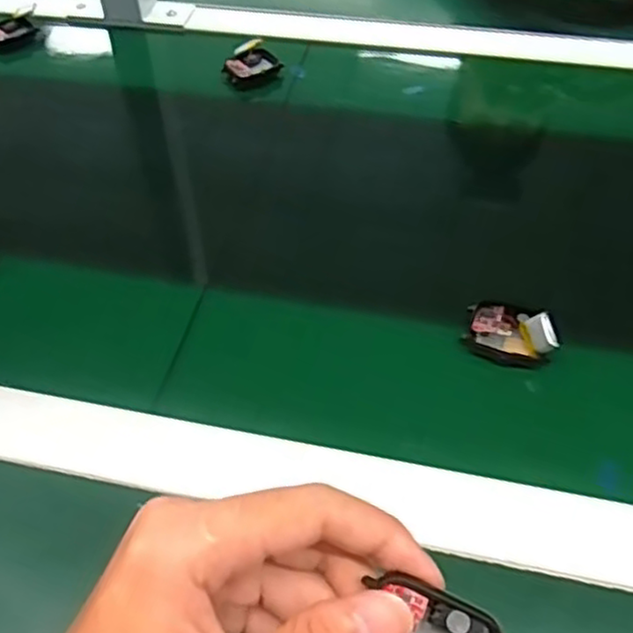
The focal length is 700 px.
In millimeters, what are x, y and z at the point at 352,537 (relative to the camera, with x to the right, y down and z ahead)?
(11, 68, 218)

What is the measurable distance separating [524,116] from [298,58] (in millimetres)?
241

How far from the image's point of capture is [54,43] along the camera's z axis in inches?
25.32

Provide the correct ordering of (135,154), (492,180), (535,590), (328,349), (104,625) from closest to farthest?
(104,625) → (535,590) → (328,349) → (135,154) → (492,180)

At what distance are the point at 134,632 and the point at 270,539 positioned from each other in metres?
0.045

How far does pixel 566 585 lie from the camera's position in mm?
317

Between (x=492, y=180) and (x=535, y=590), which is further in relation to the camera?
(x=492, y=180)

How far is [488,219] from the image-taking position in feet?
3.872

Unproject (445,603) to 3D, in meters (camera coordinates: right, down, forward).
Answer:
(0.040, 0.090, 0.224)

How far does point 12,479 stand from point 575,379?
0.308m

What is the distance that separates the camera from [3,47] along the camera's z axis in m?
0.623

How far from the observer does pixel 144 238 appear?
2.720 feet

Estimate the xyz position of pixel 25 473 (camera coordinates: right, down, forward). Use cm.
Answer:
(-15.0, 8.1, 35.8)

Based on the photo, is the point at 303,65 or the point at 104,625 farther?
the point at 303,65

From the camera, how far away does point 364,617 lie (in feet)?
0.690

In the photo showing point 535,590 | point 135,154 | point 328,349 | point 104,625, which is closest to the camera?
point 104,625

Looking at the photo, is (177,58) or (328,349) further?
(177,58)

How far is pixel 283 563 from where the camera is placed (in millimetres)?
233

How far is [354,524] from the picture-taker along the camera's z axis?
0.713 ft

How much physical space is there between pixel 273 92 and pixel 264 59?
0.106 ft

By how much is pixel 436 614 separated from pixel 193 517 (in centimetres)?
8.4

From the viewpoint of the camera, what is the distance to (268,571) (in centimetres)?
23.3

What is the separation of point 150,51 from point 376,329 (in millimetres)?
409
